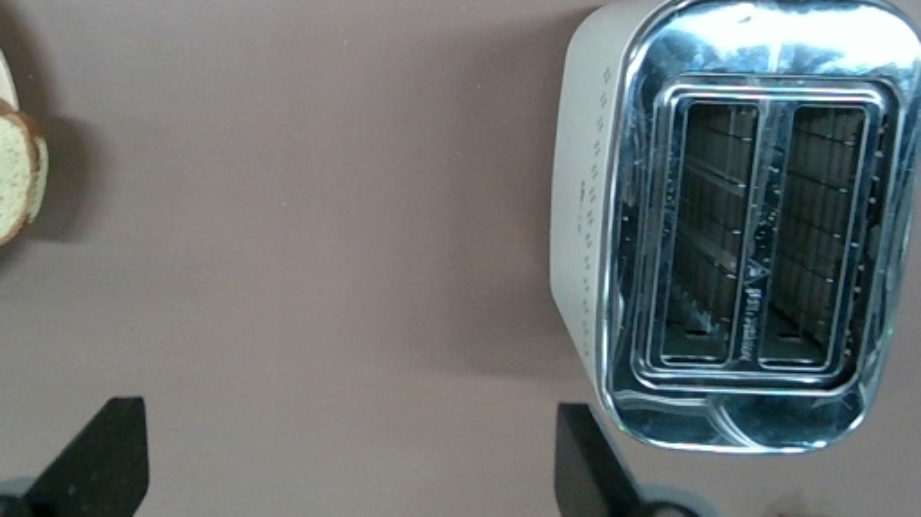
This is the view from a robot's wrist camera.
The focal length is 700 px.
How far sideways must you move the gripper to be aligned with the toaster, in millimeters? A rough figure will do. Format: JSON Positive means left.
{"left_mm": -195}
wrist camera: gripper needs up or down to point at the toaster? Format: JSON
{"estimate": "up"}
